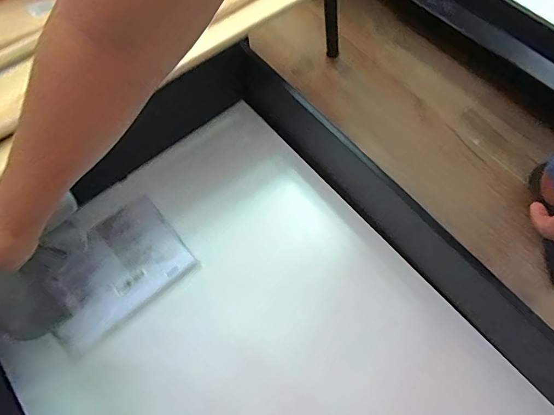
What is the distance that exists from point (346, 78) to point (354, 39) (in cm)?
8.4

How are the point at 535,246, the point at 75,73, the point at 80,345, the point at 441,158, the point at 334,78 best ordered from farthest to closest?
the point at 334,78 > the point at 441,158 > the point at 535,246 > the point at 80,345 > the point at 75,73

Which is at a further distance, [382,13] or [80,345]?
[382,13]

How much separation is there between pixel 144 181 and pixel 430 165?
0.552 meters

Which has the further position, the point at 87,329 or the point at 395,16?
the point at 395,16

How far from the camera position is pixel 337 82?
0.872m

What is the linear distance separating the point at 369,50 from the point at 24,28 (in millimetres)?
638

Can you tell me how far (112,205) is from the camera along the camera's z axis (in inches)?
26.71

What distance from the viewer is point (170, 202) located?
69.3 centimetres

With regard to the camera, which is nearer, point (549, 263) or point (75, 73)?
point (75, 73)

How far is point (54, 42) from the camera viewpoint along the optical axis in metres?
0.289

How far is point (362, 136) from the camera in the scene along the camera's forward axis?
0.860 m

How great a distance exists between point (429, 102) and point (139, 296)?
26.55 inches

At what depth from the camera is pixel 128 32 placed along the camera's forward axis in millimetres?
273

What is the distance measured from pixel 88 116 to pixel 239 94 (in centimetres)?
48.2

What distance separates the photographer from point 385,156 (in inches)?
32.94

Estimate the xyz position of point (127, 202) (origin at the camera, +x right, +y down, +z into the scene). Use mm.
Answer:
(-257, -8, 685)

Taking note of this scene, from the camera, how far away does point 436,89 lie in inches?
32.51

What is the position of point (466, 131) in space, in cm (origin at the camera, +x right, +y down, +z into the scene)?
(37.7, -15.1, 78.3)

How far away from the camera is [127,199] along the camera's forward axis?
2.256 feet

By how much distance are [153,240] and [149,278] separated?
0.064 m

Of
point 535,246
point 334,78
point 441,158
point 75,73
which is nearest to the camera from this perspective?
point 75,73

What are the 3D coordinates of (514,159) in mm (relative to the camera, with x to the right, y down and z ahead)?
(435, -89, 719)
